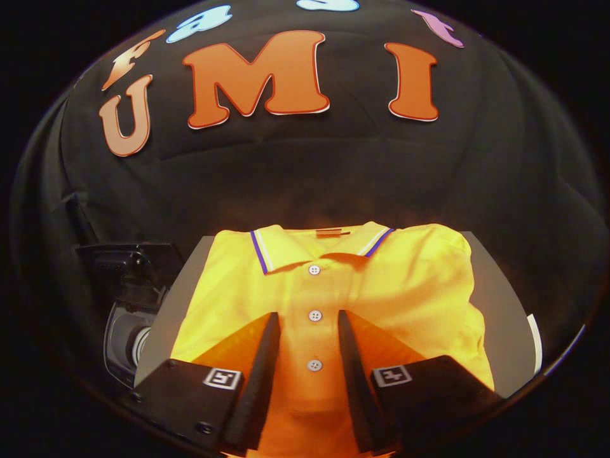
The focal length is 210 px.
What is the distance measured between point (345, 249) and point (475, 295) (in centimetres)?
14.6

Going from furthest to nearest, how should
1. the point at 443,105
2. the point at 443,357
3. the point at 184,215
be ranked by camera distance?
the point at 184,215 > the point at 443,105 > the point at 443,357

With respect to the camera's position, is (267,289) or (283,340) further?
(267,289)

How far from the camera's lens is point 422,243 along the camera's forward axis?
0.614 feet

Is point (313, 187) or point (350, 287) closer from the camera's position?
point (350, 287)

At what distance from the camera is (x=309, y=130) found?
1.617 ft

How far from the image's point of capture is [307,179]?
0.58 meters

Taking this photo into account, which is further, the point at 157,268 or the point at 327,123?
the point at 327,123

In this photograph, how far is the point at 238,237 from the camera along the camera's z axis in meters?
0.25

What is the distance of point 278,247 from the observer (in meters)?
0.21

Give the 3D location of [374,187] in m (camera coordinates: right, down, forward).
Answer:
(0.206, -0.141, 0.586)

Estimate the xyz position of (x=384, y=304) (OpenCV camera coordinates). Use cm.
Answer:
(6.0, 6.5, 14.0)

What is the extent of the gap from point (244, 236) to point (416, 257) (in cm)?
19.4

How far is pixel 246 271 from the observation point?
0.19 m

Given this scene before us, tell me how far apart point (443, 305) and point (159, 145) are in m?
0.79

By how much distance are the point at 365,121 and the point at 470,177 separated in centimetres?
42.5

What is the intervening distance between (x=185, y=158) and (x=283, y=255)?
57.2cm

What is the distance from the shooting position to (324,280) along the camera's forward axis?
0.549 feet

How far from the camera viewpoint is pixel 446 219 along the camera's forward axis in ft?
2.07

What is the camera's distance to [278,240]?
22.5cm

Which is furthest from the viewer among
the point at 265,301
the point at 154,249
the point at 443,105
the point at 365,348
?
the point at 443,105

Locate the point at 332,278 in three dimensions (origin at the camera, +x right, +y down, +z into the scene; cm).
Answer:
(2.3, 4.7, 16.9)

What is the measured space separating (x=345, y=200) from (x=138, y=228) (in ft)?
2.95
